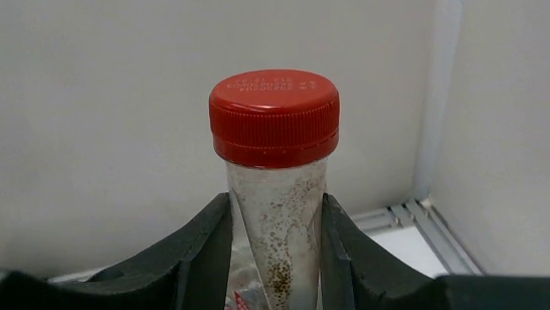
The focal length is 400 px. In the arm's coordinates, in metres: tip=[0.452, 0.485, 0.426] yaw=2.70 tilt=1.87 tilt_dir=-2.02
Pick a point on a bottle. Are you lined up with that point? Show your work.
Bottle: pixel (275, 217)
Where the gripper would land, going straight down: (276, 203)
Gap right in the picture ≈ 0.002 m
Gap up in the picture ≈ -0.022 m
Picture right, in the arm's axes = (cos(yaw), sin(yaw)) = (cos(2.70), sin(2.70)) = (-0.904, 0.427)
Picture up, in the arm's axes = (-sin(yaw), cos(yaw)) = (-0.427, -0.904)
Move = gap right × picture right + gap up × picture up = 0.002 × (-0.904, 0.427) + (-0.022) × (-0.427, -0.904) = (0.008, 0.021) m
New position = tip + move = (0.452, 0.485) + (0.008, 0.021) = (0.460, 0.506) m
Length of the move = √(0.008² + 0.021²) = 0.022 m
Lined up (within 0.02 m)? 0.022 ≥ 0.02, so no
